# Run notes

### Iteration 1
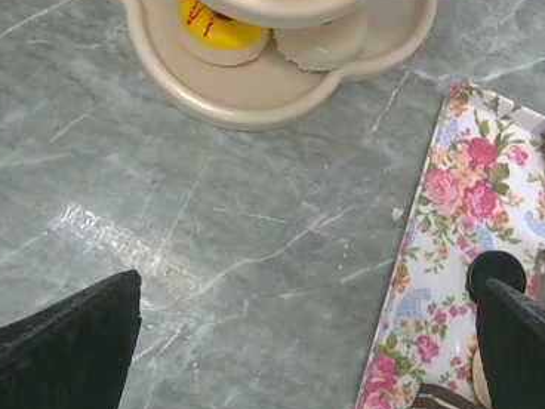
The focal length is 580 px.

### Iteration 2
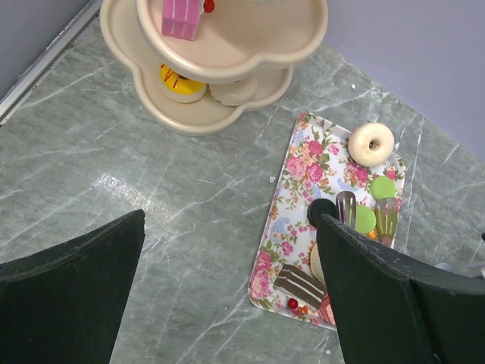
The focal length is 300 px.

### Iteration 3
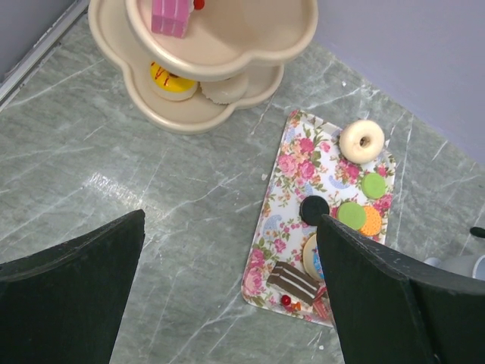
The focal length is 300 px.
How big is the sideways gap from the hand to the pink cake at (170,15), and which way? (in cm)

6.1 left

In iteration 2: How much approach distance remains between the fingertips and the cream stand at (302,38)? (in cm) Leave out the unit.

26.0

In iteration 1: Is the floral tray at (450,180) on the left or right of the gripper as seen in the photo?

right

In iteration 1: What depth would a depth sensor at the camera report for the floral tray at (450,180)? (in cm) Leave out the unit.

45.6

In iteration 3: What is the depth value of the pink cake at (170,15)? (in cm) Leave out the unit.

26.9

